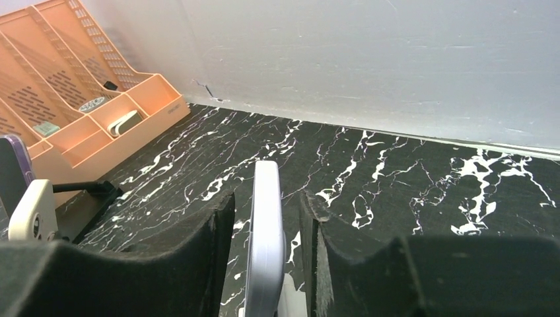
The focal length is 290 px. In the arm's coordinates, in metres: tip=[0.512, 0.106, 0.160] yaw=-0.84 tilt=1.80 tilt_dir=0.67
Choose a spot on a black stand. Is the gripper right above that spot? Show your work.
Black stand: at (78, 216)
Spot straight below the gripper: (265, 195)
Gap right in the image ≈ -0.347 m
Gap up in the image ≈ 0.191 m, after correcting for the viewing angle (in raw pixels, the point is below the landing spot)
Image right, in the arm's axes = (cos(yaw), sin(yaw)) = (cos(-0.84), sin(-0.84)) = (0.667, -0.745)
Image up, in the arm's axes = (-sin(yaw), cos(yaw)) = (0.745, 0.667)
Move = gap right × image right + gap up × image up = -0.347 × (0.667, -0.745) + 0.191 × (0.745, 0.667) = (-0.089, 0.386) m
New position = tip + move = (0.512, 0.106) + (-0.089, 0.386) = (0.423, 0.492) m
Length of the move = √((-0.089)² + 0.386²) = 0.396 m
Lined up (within 0.02 m)? 0.396 ≥ 0.02, so no
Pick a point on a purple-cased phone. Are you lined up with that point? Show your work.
Purple-cased phone: at (20, 148)
Spot straight below the gripper: (265, 195)
Gap right in the image ≈ -0.310 m
Gap up in the image ≈ 0.172 m
Image right, in the arm's axes = (cos(yaw), sin(yaw)) = (cos(-0.84), sin(-0.84)) = (0.667, -0.745)
Image up, in the arm's axes = (-sin(yaw), cos(yaw)) = (0.745, 0.667)
Move = gap right × image right + gap up × image up = -0.310 × (0.667, -0.745) + 0.172 × (0.745, 0.667) = (-0.079, 0.346) m
New position = tip + move = (0.512, 0.106) + (-0.079, 0.346) = (0.433, 0.452) m
Length of the move = √((-0.079)² + 0.346²) = 0.355 m
Lined up (within 0.02 m)? 0.355 ≥ 0.02, so no
